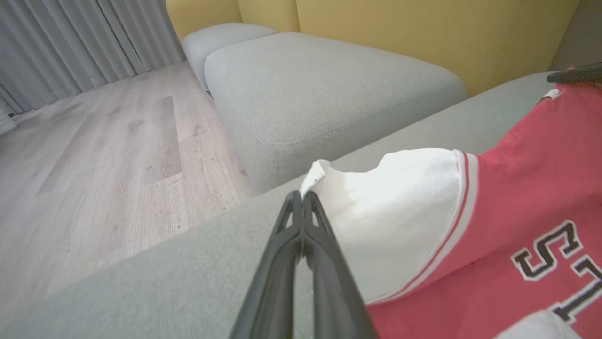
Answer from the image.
Determine whether the spot at (376, 77) is located at a distance greater than 40 inches from the camera. Answer: no
Based on this photo, what's the distance between the spot at (279, 195) and the spot at (77, 16)? Answer: 138.6 inches
Where in the image do you see a yellow backrest, and how far from the camera (in inches)? Answer: (423, 32), 26.8 inches
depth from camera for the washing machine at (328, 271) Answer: I don't see the washing machine anywhere in the frame.
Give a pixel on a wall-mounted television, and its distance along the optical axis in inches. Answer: This image doesn't seem to have a wall-mounted television in it.
